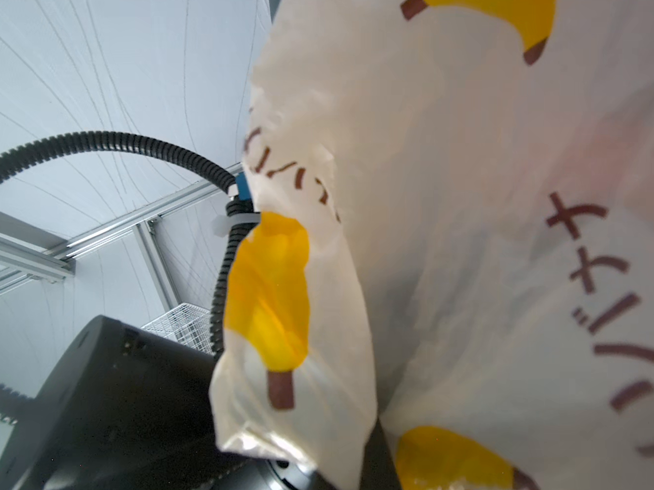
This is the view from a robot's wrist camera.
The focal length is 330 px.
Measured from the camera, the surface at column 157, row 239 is 82.3 centimeters away.
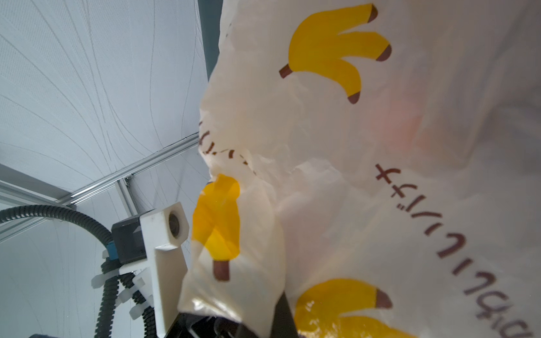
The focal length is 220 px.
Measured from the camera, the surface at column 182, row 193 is 82.4 centimeters away.
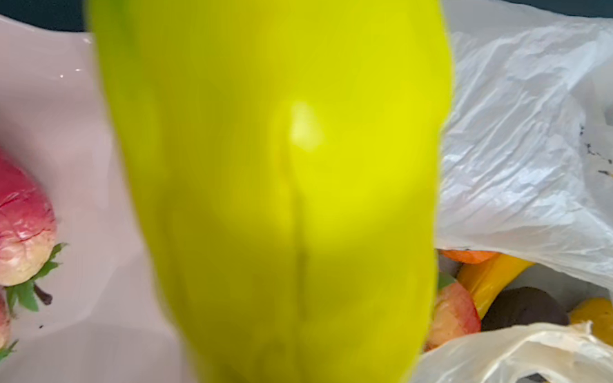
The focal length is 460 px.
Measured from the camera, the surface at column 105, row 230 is 26.6 centimeters away.
